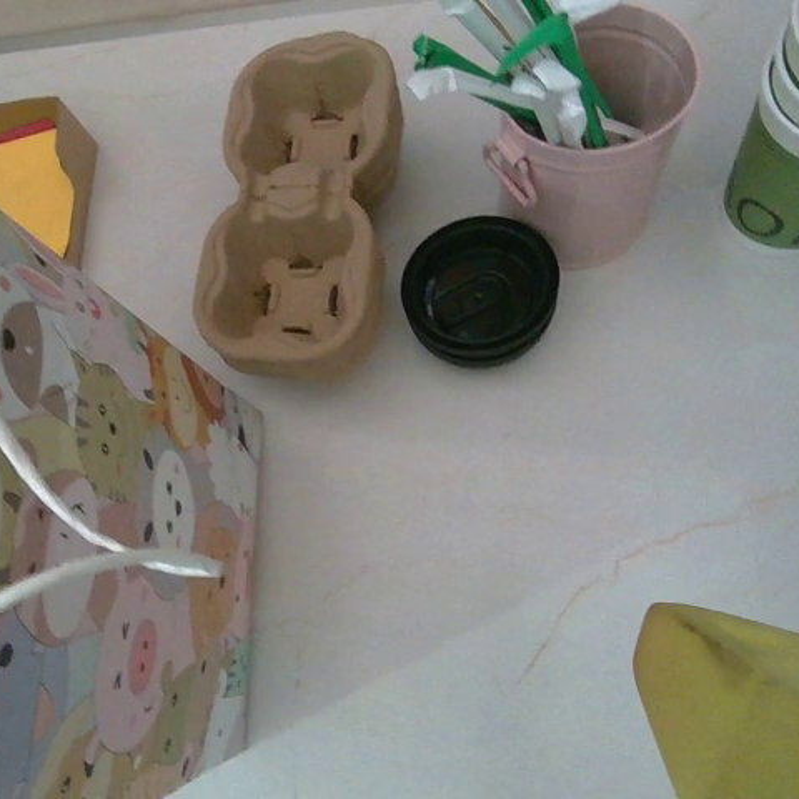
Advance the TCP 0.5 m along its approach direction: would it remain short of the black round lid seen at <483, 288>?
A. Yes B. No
B.
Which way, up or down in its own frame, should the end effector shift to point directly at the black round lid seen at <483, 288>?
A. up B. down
B.
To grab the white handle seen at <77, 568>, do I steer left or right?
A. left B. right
A.
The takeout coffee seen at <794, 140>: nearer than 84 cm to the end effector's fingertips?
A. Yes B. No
A.
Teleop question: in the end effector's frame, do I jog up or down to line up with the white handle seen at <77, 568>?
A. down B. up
A.
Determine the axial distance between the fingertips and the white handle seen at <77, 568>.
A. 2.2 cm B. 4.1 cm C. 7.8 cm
C.
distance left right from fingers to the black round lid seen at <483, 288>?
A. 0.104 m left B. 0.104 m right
B.
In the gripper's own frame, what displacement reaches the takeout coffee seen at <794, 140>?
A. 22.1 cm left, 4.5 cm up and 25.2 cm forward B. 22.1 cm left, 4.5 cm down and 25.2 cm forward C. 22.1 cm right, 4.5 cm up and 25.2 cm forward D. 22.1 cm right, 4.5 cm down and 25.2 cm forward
C.
